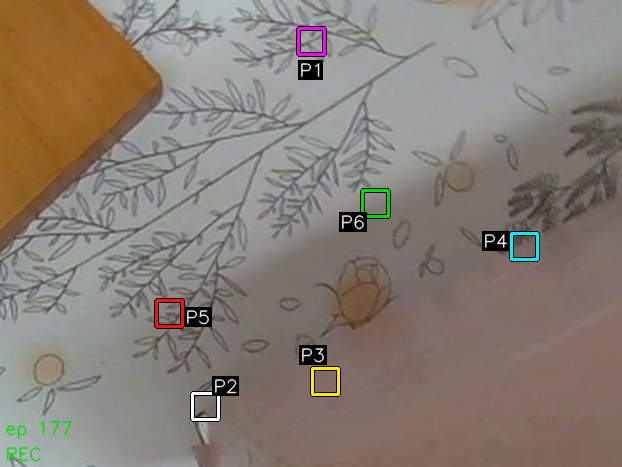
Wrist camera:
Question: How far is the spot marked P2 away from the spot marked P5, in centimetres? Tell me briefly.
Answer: Best guess: 2.8 centimetres.

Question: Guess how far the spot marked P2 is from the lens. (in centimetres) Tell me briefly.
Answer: I'd say 20.8 centimetres.

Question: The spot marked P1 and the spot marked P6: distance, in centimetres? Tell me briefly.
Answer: ~5.2 centimetres

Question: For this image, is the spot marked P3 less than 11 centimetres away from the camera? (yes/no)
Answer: no

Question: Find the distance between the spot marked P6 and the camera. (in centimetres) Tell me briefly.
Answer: 22.6 centimetres or so.

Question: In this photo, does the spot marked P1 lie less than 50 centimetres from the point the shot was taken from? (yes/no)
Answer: yes

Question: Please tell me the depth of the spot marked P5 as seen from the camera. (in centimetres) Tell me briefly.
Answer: I'd estimate 20.8 centimetres.

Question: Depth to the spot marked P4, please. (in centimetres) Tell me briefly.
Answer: The spot marked P4 sits about 23.5 centimetres away.

